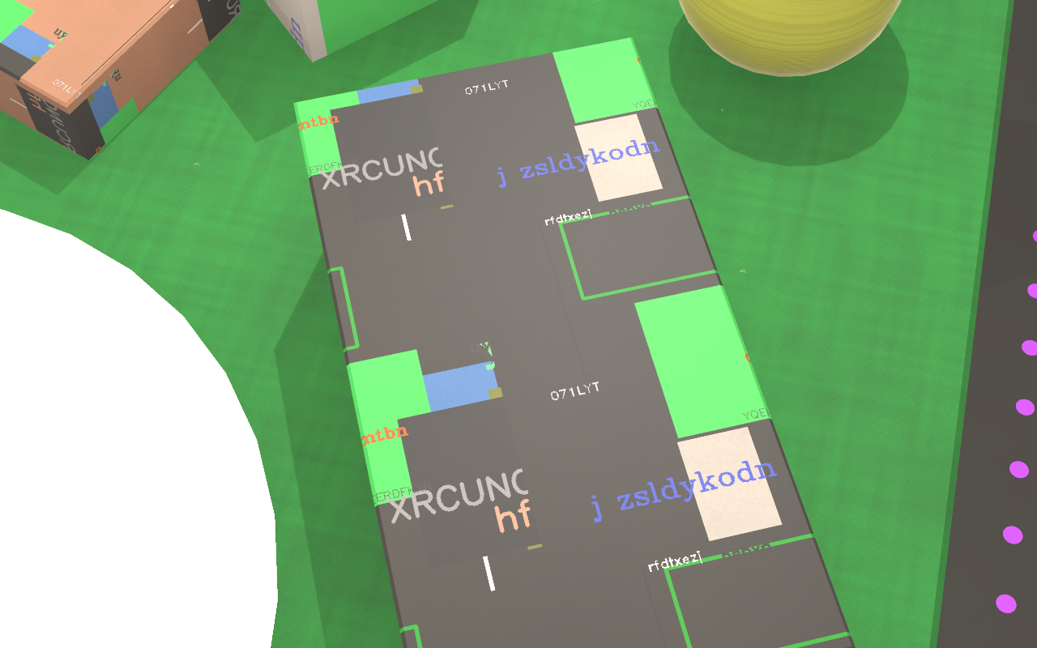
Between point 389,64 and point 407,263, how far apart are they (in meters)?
0.134

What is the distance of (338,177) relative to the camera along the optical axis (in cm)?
36.8

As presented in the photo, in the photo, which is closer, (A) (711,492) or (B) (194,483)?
(A) (711,492)

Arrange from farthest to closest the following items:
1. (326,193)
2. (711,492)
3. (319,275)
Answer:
(319,275) > (326,193) > (711,492)

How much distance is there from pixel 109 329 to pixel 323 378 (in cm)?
5.7

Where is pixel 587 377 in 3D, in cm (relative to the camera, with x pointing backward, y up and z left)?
(-33.7, -1.2, -1.5)

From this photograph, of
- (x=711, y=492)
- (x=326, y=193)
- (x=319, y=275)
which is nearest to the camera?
(x=711, y=492)

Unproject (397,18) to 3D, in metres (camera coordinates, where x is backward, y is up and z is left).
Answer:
(-0.478, 0.095, 0.038)

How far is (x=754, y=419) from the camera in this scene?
331mm

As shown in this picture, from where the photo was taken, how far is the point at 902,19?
0.475 metres

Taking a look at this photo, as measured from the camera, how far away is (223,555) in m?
0.368

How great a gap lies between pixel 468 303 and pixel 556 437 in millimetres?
40

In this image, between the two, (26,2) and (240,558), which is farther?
(26,2)

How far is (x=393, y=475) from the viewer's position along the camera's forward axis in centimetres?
32.6

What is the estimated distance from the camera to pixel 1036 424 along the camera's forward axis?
3.735ft

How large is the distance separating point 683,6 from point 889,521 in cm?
16.1

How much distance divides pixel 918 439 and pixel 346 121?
16.8 cm

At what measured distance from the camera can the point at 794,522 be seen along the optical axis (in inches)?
12.51

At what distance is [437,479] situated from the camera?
1.067ft

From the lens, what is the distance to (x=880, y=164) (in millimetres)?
445

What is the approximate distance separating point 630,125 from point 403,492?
0.111 meters

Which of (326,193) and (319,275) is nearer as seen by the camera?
(326,193)

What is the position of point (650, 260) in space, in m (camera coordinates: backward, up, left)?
(-0.353, 0.015, -0.030)
